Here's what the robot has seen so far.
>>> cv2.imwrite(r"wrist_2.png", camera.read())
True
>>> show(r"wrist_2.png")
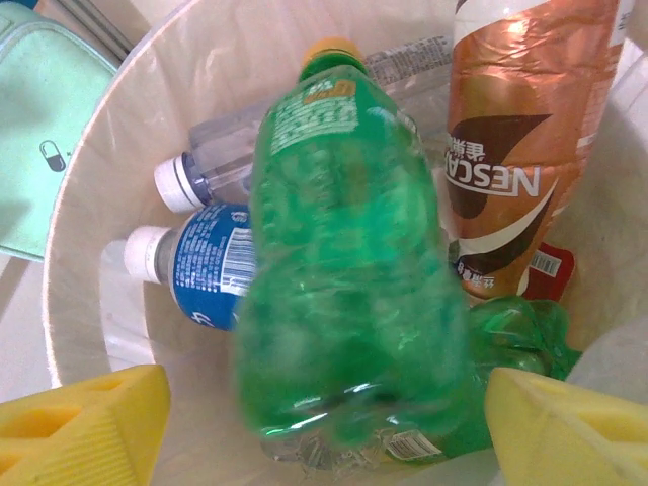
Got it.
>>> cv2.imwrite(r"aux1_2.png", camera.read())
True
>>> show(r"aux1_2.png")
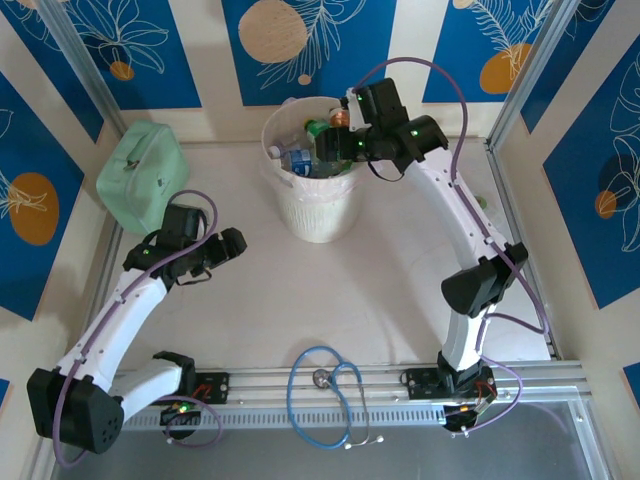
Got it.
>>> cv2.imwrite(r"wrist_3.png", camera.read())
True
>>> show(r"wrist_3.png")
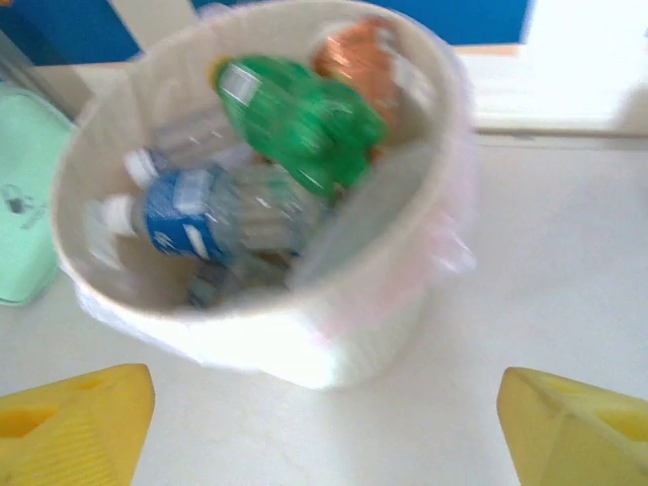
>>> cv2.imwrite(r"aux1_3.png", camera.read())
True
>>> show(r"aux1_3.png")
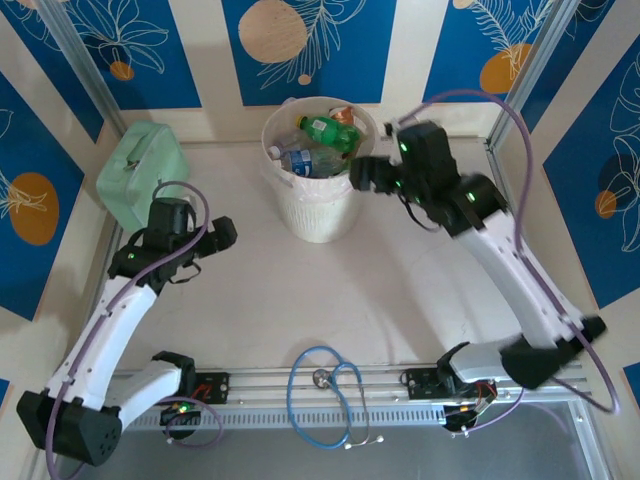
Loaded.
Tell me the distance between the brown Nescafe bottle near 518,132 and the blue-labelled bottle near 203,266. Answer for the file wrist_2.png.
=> 13.7cm
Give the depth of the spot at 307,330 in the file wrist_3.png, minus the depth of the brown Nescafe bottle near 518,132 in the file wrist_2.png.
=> 5.5cm
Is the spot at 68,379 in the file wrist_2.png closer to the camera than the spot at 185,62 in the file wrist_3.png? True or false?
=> true
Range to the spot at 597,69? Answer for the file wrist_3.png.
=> 46.8cm
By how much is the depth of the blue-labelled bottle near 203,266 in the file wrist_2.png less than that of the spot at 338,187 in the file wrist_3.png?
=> 4.8cm
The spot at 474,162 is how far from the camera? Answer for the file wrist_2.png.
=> 15.4cm
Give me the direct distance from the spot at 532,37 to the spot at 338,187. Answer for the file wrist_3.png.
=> 38.5cm
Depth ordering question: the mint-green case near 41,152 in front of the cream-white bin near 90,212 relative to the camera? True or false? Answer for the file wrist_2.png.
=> false
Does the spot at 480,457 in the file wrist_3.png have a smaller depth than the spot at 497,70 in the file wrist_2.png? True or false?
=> false
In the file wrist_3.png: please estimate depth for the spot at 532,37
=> 45.4cm
